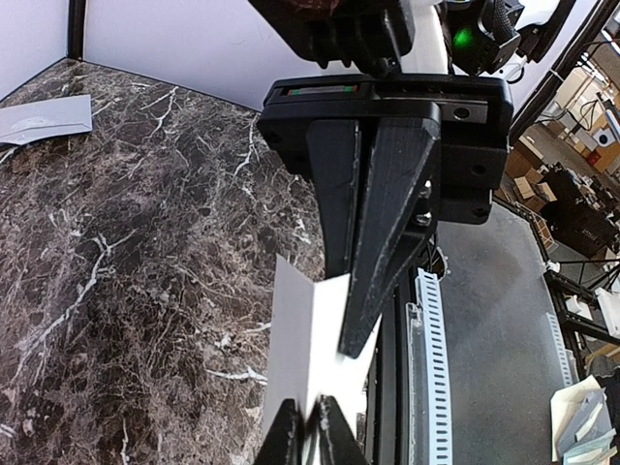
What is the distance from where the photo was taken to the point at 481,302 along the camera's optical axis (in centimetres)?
50.7

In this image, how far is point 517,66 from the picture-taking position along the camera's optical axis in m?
0.337

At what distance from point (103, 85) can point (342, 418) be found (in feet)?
2.210

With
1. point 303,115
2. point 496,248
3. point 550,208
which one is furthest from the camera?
point 550,208

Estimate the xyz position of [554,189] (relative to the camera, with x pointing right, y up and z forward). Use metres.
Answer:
(2.562, 0.453, 2.684)

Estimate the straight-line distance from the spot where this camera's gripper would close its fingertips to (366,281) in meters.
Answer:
0.044

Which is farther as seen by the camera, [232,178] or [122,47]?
[122,47]

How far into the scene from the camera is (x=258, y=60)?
0.592m

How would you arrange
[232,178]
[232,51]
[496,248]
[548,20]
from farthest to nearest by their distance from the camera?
[496,248]
[232,51]
[232,178]
[548,20]

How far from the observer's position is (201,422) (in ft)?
0.875

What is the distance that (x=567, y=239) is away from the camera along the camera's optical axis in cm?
261.9

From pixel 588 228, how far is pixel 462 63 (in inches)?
141.67

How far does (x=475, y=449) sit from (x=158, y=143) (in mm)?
629

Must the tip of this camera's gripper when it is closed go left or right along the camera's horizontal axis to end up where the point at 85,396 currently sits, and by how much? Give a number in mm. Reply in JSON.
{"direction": "left", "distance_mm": 202}

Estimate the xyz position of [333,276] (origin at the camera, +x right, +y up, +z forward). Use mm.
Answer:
(10, -13, 104)

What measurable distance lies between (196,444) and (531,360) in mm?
549

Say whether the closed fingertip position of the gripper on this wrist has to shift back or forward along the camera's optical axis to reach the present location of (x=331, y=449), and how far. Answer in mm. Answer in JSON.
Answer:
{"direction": "back", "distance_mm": 29}

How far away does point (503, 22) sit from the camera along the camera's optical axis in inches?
6.35

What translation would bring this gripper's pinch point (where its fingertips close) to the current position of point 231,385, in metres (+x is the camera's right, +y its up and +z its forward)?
(-0.072, -0.095, 0.208)

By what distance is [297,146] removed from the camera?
135mm

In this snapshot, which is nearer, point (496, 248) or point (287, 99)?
point (287, 99)

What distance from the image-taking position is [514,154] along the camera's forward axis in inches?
118.20

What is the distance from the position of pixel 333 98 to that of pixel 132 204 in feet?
1.156

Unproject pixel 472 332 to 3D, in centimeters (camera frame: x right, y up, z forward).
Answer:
(26.5, -15.3, 45.6)

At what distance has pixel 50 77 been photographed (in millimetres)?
480

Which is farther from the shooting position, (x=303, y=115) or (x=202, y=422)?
(x=202, y=422)

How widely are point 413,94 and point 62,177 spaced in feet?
1.462
